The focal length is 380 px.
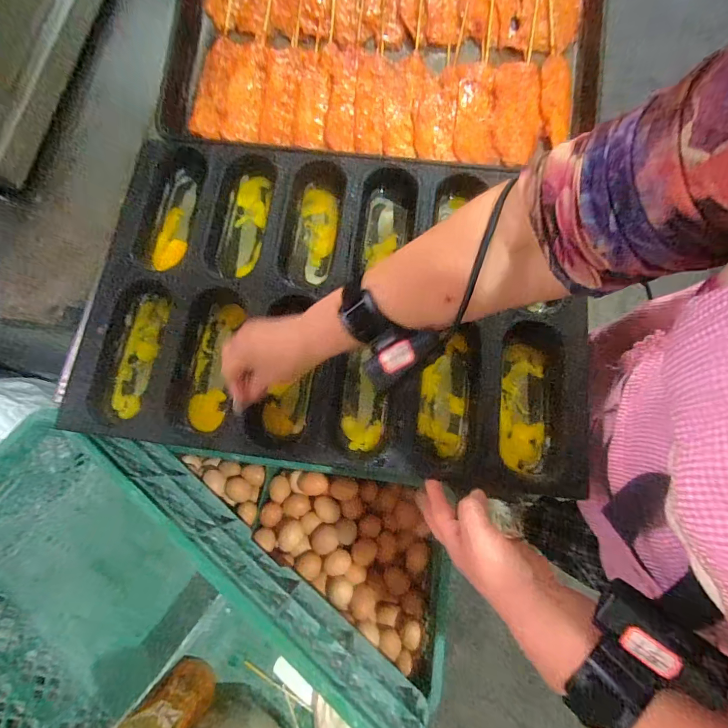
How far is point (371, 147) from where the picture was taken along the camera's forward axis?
0.554m

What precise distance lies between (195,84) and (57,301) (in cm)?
38.1

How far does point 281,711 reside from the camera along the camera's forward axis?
0.541 metres

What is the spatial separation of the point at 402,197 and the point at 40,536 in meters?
0.767

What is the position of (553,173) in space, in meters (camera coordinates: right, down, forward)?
(0.118, -0.118, 0.239)

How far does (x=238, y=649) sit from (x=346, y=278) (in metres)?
0.560

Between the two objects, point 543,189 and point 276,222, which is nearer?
point 543,189

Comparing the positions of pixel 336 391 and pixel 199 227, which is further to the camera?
pixel 199 227

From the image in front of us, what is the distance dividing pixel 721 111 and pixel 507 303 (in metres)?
0.161

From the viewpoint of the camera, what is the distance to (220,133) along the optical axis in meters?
0.561

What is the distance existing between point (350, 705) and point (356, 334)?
38.7 cm

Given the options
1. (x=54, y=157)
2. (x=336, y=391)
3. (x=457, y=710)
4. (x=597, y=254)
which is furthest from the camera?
(x=457, y=710)

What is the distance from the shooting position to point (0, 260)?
58.0cm

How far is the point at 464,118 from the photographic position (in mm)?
558

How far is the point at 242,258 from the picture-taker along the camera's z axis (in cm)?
52.7

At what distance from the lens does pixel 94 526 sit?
61.9 centimetres

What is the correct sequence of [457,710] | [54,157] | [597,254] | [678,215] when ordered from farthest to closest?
[457,710] → [54,157] → [597,254] → [678,215]

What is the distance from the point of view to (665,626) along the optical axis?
0.788 ft

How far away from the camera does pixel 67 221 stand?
594 mm

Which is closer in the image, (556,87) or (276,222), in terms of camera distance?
(276,222)

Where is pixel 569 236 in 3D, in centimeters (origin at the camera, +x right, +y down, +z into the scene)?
(12.7, -7.9, 23.6)

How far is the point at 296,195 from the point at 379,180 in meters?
0.115

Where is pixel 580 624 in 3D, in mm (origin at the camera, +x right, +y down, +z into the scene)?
(157, 189, 278)
